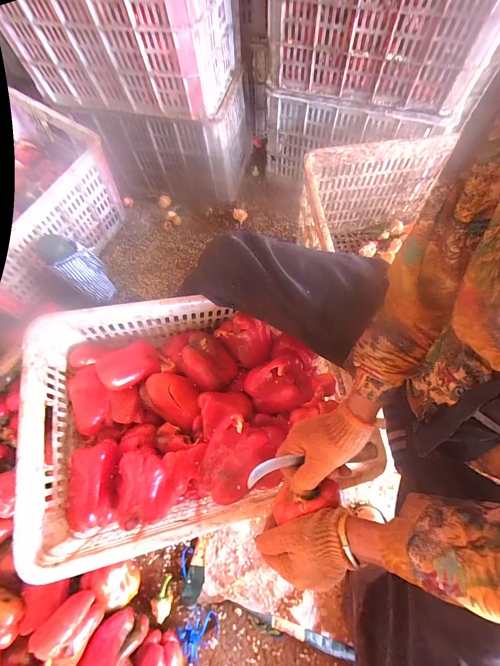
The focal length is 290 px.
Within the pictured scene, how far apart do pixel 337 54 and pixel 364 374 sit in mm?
761

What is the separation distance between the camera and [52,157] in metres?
0.922

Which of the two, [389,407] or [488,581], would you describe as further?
[389,407]

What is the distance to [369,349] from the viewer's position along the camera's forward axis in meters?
0.380

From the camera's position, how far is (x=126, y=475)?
16.38 inches

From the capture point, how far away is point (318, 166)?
0.699 metres

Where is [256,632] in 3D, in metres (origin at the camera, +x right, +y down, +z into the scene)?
(0.014, 0.606, 0.579)

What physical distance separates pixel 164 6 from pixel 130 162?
1.434 feet

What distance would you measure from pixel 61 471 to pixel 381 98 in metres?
1.036

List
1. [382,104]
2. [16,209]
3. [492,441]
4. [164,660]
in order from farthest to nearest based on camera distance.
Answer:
[16,209] > [382,104] > [164,660] > [492,441]

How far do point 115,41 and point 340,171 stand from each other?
1.865 ft

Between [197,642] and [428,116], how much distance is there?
1.268 metres

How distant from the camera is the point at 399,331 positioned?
1.127 feet

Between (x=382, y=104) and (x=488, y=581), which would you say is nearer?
(x=488, y=581)

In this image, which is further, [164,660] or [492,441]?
[164,660]

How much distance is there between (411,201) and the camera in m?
0.852

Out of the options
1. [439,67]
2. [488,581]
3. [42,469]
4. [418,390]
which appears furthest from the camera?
[439,67]

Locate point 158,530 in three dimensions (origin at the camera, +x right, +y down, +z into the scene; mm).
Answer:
(-120, 260, 377)

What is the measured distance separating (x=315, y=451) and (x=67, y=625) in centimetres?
53.8

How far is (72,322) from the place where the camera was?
47.3cm

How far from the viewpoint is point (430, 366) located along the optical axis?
0.351 metres

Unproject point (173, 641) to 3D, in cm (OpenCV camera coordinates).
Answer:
(-14.7, 59.5, 55.2)

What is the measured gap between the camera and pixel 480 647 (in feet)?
0.800
